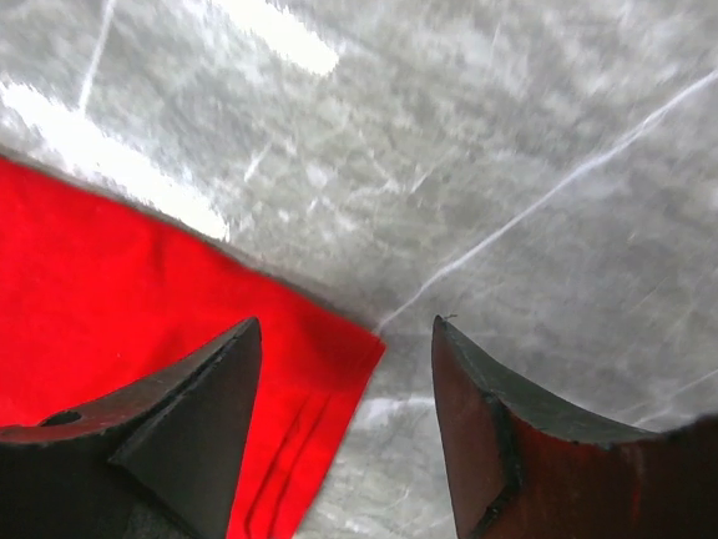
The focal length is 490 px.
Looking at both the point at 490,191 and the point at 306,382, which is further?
the point at 306,382

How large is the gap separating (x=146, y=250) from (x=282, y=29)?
9.3 cm

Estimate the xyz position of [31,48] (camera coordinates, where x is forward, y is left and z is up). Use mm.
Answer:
(169, 114, 77)

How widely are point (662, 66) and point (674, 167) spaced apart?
0.033 meters

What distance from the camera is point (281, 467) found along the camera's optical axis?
8.27 inches

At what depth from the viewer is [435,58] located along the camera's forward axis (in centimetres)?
15.8

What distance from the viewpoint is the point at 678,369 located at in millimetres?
182

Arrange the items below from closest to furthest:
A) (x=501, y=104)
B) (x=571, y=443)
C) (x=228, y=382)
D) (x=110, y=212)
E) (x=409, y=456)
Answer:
(x=571, y=443) < (x=228, y=382) < (x=501, y=104) < (x=110, y=212) < (x=409, y=456)

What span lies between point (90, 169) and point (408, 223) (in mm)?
119

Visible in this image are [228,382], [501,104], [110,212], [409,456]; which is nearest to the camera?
[228,382]

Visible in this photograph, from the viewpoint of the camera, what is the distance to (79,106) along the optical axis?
6.84 inches

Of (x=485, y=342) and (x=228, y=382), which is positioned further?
(x=485, y=342)

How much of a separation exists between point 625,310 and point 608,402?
0.126 ft

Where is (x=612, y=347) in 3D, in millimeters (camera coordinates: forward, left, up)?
(182, -95, -29)

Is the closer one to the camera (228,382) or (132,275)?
(228,382)

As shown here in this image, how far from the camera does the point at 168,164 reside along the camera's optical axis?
0.580 ft

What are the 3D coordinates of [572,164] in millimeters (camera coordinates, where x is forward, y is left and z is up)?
(164, -72, 35)

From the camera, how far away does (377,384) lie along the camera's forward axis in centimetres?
19.6

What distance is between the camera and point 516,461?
68mm

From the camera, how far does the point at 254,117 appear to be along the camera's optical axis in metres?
0.169

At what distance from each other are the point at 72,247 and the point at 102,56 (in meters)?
0.071

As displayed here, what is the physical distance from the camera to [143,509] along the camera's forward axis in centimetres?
7.2

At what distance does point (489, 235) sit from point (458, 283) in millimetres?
21
